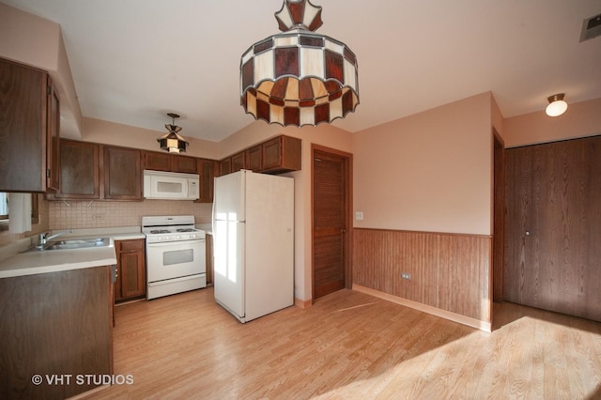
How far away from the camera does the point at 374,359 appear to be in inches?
78.6

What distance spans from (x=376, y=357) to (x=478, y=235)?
5.43 ft

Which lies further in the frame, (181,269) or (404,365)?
(181,269)

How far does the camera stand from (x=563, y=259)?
2775 mm

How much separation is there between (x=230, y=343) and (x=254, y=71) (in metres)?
2.33

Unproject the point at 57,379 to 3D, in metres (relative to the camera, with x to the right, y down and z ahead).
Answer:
(-1.63, 1.21, 1.57)

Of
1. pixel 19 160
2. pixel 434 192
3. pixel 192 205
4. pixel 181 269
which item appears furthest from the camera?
pixel 192 205

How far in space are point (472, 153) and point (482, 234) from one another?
87 cm

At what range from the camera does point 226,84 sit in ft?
7.58

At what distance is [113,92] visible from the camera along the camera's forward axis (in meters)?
2.47

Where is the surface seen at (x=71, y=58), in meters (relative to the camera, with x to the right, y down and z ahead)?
(-1.84, -1.14, 1.89)

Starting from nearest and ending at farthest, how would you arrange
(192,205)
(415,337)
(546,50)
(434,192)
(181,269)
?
(546,50) < (415,337) < (434,192) < (181,269) < (192,205)

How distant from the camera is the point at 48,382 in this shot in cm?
155

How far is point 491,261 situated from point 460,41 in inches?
83.1

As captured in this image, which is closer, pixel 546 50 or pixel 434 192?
pixel 546 50

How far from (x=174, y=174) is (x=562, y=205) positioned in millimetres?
5271

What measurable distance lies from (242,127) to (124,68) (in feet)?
5.48

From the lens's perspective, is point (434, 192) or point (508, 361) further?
point (434, 192)

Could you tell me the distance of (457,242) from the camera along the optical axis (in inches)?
104

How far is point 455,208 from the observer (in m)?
2.68

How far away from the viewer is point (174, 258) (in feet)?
11.3

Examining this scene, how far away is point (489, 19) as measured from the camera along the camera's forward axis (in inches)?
59.4

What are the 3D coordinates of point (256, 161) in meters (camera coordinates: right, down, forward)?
(-0.62, -0.55, 3.31)
